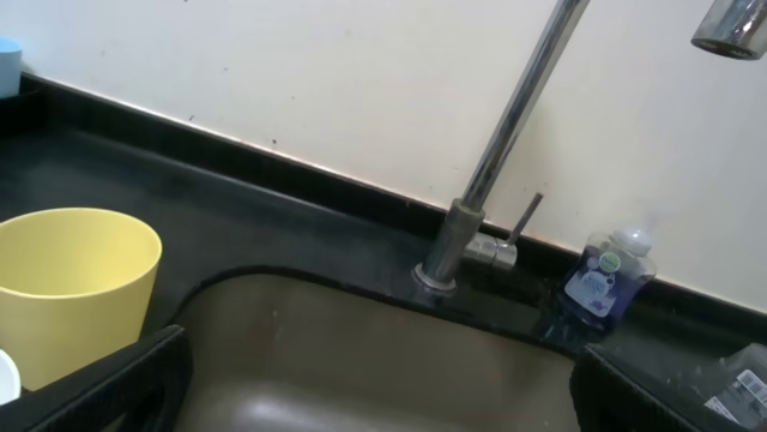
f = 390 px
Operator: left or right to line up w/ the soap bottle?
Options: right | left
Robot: right
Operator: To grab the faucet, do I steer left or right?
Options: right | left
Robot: right
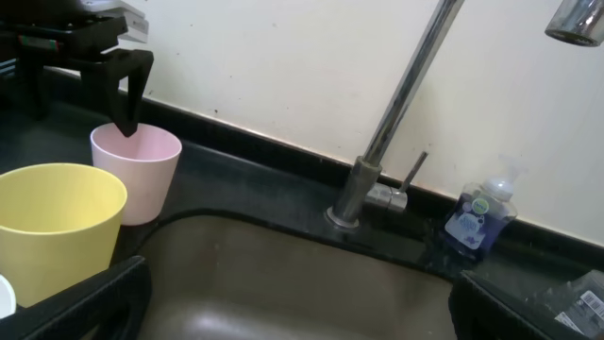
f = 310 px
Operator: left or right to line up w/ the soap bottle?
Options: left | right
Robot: right
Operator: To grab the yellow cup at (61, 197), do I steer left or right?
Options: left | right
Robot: left
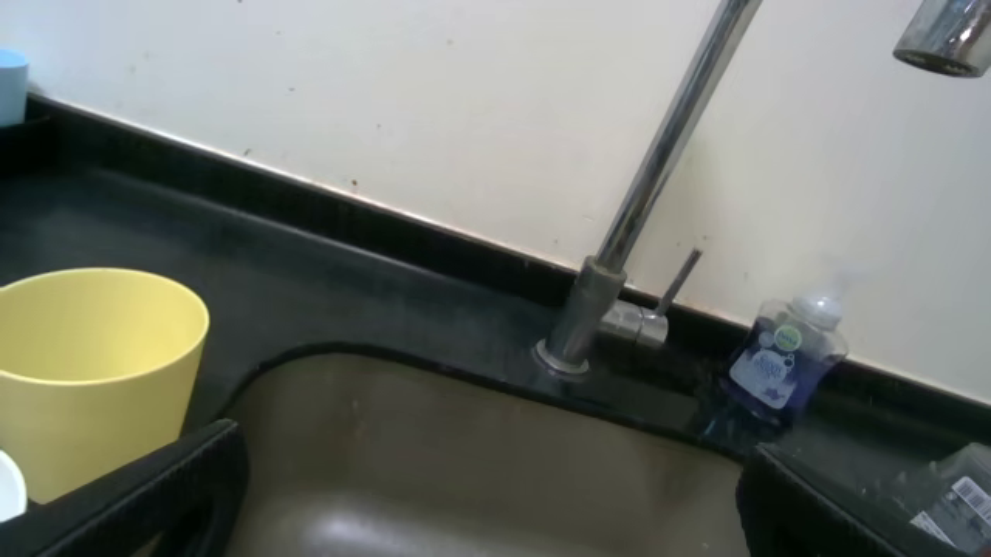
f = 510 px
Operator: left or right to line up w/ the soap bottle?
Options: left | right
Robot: right
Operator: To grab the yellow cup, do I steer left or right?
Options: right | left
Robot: left
